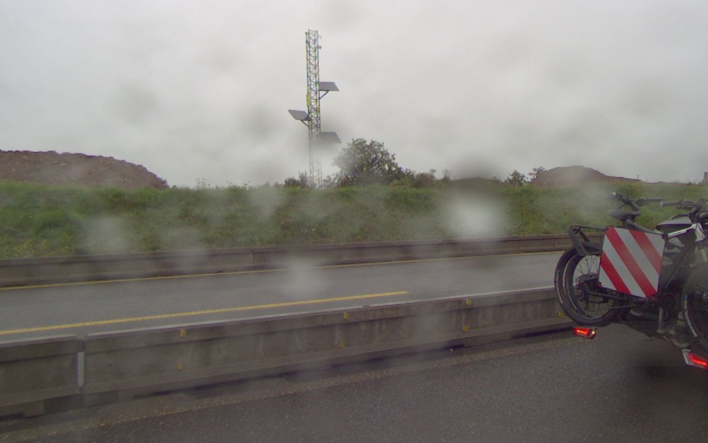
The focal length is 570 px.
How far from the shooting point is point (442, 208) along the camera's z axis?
25.0 meters

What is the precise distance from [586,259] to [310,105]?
32.4m

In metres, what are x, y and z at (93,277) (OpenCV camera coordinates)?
(-4.88, 1.00, 10.58)

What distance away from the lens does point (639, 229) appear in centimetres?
435

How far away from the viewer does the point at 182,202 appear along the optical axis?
2002cm

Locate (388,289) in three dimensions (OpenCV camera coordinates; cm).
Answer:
(57, 108, 953)

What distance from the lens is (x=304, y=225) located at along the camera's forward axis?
20.5 meters

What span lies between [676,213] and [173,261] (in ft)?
31.8

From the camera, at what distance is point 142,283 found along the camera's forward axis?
33.5 feet

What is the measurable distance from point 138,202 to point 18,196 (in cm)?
364

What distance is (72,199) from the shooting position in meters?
18.4

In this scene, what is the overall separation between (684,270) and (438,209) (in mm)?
20701

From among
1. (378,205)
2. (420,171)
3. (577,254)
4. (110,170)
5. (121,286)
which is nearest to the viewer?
(577,254)

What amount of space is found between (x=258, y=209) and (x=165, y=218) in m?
3.40

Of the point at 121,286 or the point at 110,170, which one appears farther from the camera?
the point at 110,170

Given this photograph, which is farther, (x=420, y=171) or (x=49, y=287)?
(x=420, y=171)

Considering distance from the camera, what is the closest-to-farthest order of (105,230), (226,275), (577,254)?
(577,254) < (226,275) < (105,230)

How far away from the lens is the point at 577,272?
4.61 meters

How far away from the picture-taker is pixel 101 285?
11.0m

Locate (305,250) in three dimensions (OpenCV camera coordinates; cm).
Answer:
(-114, 65, 1327)

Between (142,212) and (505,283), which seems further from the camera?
(142,212)

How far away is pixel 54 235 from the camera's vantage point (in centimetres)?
1652

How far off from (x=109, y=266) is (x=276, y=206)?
10567mm
